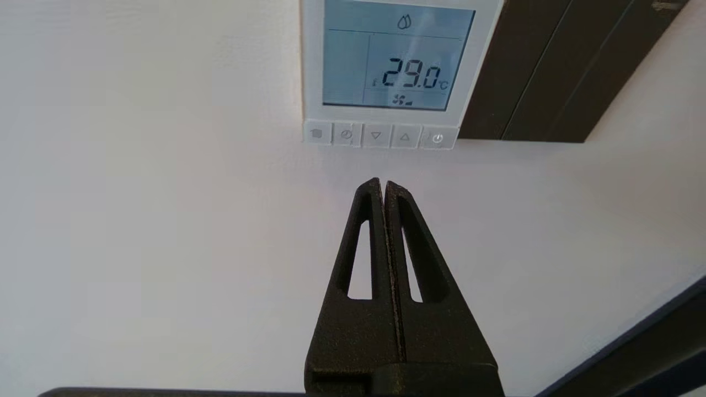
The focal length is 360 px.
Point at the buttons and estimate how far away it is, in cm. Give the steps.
Position in the image: (376, 134)
Opposite edges: (363, 135), (390, 136)
Apparent span = √((390 − 363)² + (136 − 135)²) = 27 px
True span ≈ 1.5 cm
Distance from the camera = focal length × true span / apparent span = 360 × 1.5 / 27 = 20.0 cm
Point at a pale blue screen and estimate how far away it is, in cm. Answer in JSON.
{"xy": [395, 61], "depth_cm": 16.4}
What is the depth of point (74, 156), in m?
0.195
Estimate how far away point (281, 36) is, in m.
0.167
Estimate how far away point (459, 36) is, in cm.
15.7
